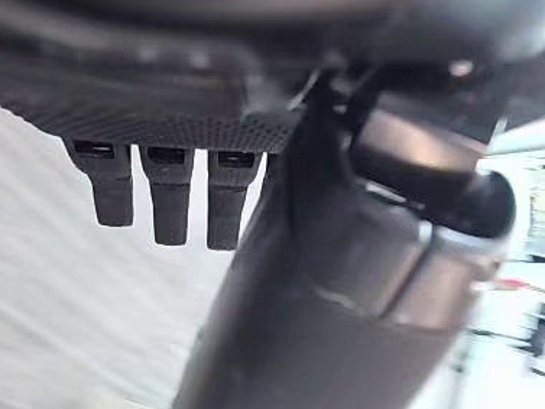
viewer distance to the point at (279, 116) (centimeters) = 6
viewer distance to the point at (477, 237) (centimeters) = 5
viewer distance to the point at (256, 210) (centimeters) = 7
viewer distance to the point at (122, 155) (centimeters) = 11
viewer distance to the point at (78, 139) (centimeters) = 9
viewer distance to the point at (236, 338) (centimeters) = 6
